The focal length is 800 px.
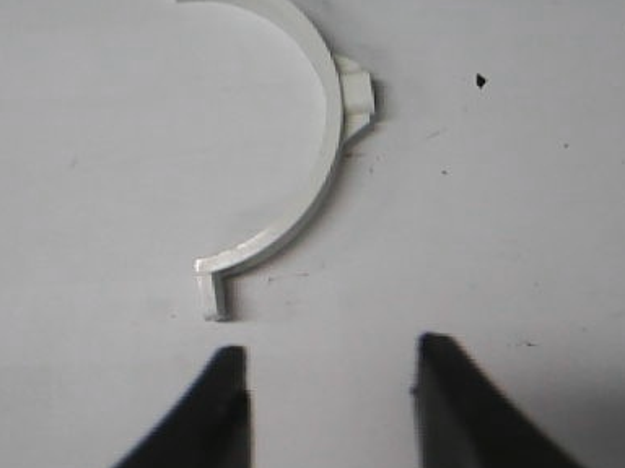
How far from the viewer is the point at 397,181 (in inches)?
12.10

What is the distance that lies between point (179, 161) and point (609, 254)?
6.58 inches

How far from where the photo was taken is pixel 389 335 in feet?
0.975

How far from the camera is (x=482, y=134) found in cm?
30.8

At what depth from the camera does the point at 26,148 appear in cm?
32.0

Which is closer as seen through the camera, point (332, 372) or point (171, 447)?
point (171, 447)

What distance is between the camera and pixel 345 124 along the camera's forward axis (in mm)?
305

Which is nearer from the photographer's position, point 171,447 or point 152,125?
point 171,447

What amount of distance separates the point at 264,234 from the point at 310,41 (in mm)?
76

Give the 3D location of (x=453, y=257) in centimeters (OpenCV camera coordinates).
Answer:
(5.3, 0.9, 30.0)

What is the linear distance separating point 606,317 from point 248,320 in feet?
0.430

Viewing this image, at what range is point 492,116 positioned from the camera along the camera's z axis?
0.309 m

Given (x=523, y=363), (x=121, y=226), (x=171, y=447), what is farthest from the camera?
(x=121, y=226)

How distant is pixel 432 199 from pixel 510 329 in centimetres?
5.6

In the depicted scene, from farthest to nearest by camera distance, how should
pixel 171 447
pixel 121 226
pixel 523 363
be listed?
pixel 121 226
pixel 523 363
pixel 171 447

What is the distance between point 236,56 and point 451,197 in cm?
10.4

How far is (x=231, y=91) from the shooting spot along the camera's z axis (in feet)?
1.047

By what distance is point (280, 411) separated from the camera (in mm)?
295

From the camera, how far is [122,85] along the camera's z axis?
1.058ft

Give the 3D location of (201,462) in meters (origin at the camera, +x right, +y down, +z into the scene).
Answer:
(-0.011, 0.023, 0.083)

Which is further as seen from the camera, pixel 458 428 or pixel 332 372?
pixel 332 372

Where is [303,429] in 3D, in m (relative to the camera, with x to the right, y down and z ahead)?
(-0.003, 0.070, 0.294)

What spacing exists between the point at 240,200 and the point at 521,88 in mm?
118
